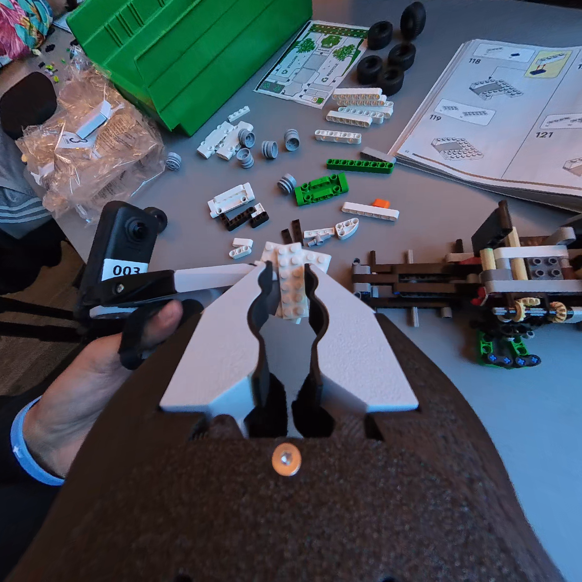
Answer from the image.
The range from the camera to the spot at (516, 175) is 0.21 m.
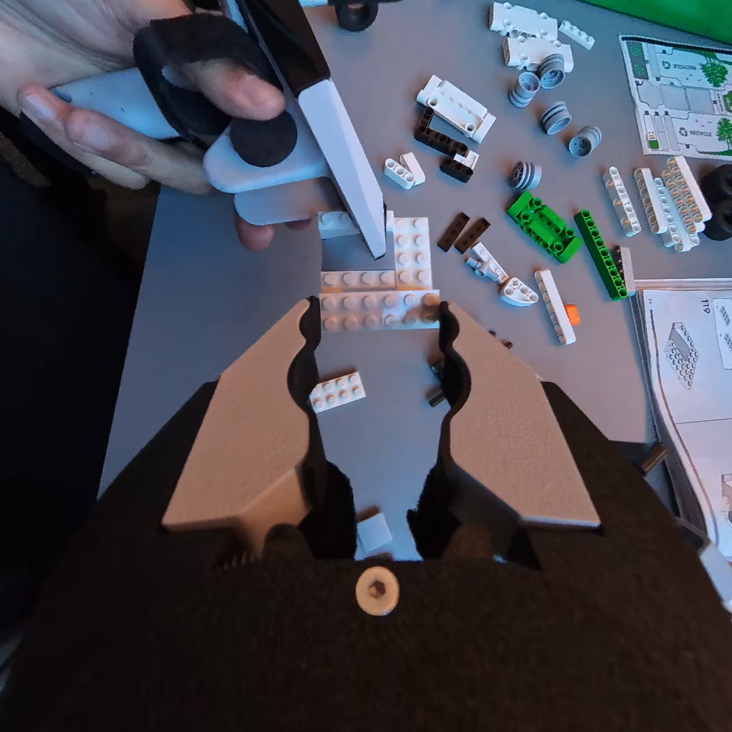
The range from the camera to the spot at (333, 269) is 0.15 m.
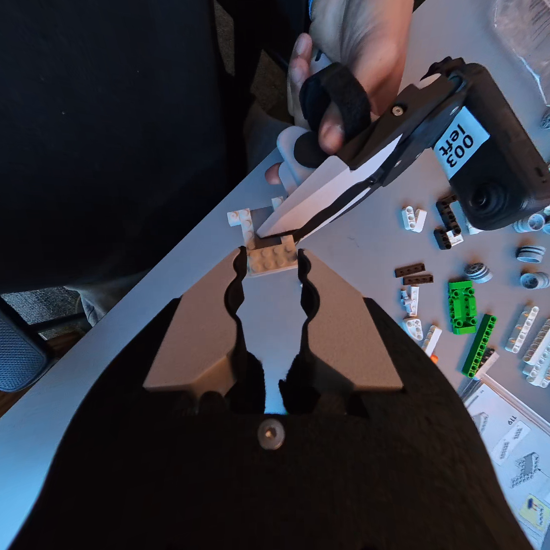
The range from the camera to the spot at (485, 248) is 0.25 m.
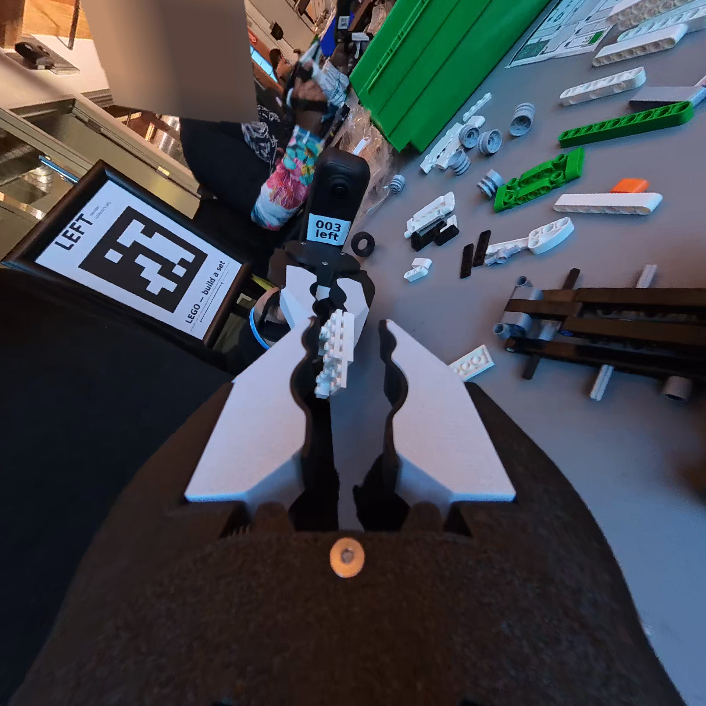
The range from the camera to the spot at (137, 427) is 0.24 m.
